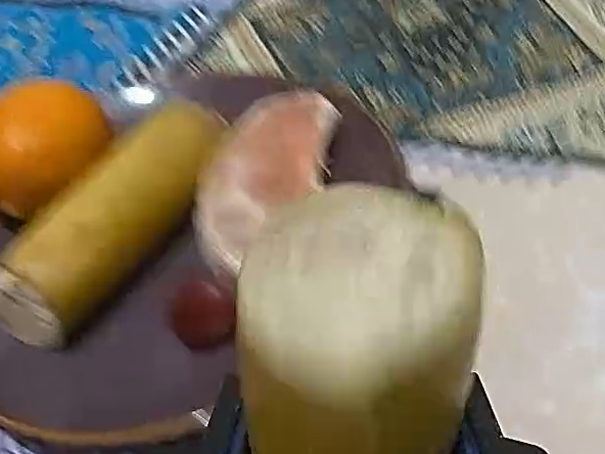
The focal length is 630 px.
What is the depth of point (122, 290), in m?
0.218
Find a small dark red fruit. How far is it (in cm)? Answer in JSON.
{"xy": [201, 308], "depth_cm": 19.1}
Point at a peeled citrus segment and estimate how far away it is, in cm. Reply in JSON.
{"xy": [270, 161], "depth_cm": 22.6}
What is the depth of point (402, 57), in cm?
30.6
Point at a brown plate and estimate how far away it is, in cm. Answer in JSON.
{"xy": [128, 382], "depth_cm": 18.9}
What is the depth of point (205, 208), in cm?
21.1
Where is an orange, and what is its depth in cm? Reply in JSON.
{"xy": [37, 133], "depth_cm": 22.4}
